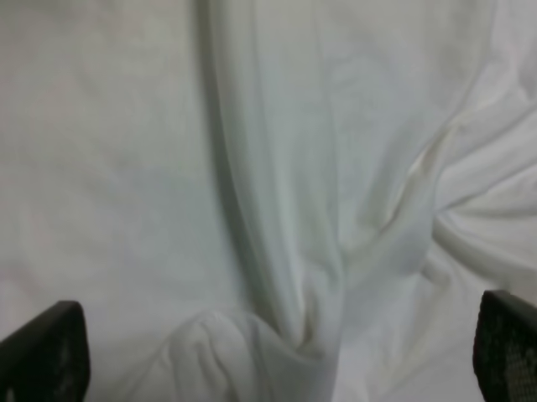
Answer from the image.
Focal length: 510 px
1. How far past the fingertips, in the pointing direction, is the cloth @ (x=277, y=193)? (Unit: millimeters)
119 millimeters.
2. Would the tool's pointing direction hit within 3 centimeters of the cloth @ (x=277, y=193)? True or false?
True.
